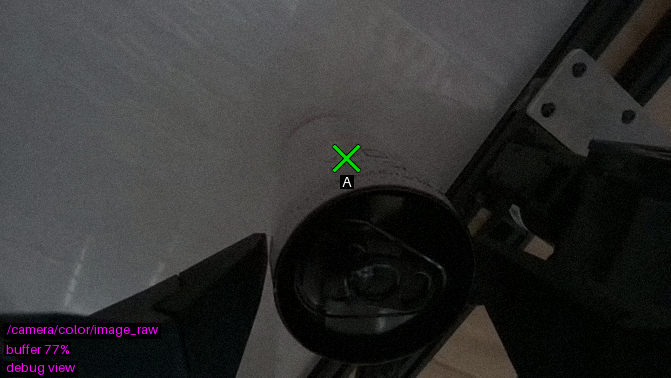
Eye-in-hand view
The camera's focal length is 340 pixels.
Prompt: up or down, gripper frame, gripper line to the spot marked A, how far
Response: 30 mm up.

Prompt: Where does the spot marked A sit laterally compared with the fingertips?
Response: 9 mm left.

